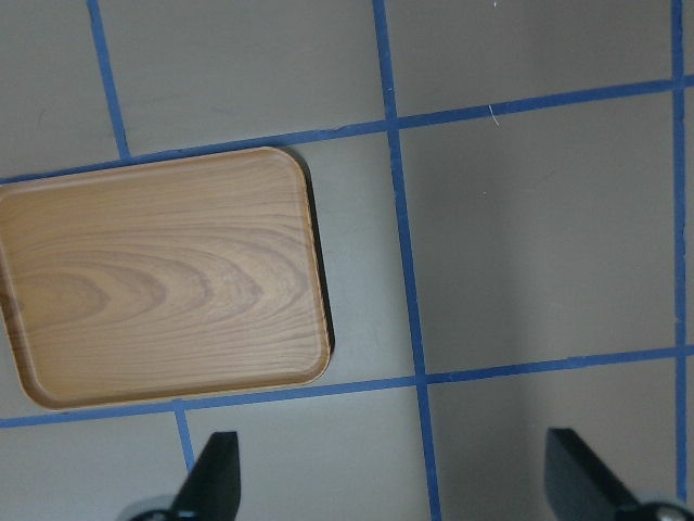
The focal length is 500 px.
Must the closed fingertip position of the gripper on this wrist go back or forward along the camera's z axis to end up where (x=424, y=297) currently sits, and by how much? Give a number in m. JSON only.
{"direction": "forward", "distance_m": 0.307}

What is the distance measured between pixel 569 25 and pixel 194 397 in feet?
1.574

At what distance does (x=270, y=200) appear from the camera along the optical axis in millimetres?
453

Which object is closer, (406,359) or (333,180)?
(333,180)

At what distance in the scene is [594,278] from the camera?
0.457 m

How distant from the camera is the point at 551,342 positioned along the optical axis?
1.544 ft

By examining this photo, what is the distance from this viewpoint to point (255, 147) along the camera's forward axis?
0.447 meters

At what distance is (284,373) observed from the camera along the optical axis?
0.487m

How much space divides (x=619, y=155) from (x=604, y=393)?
0.222 metres

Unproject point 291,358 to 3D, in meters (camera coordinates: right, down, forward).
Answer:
(-0.058, 0.096, 0.483)

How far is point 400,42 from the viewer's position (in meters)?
0.424

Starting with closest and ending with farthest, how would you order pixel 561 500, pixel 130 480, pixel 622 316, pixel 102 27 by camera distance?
1. pixel 561 500
2. pixel 102 27
3. pixel 622 316
4. pixel 130 480

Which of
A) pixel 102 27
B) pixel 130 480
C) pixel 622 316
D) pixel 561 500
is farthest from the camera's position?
pixel 130 480

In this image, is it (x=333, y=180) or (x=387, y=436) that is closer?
(x=333, y=180)

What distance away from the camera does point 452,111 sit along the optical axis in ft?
1.422

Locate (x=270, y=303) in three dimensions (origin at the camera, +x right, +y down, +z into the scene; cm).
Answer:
(-7.7, 4.1, 47.2)

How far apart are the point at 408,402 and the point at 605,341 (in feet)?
0.635

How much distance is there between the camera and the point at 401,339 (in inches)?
18.77

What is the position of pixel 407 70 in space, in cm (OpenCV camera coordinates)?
(4.7, -16.2, 42.8)

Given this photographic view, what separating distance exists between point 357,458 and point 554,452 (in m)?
0.395

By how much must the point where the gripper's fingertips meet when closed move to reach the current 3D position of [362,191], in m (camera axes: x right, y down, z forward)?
(-0.002, -0.119, 0.290)

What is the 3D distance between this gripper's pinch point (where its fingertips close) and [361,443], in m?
0.362

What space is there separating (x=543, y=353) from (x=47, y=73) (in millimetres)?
518

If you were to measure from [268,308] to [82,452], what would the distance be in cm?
25.4

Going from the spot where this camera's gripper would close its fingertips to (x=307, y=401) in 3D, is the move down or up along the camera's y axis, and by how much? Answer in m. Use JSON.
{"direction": "down", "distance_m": 0.081}

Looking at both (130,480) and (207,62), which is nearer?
(207,62)

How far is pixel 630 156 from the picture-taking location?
1.425 ft
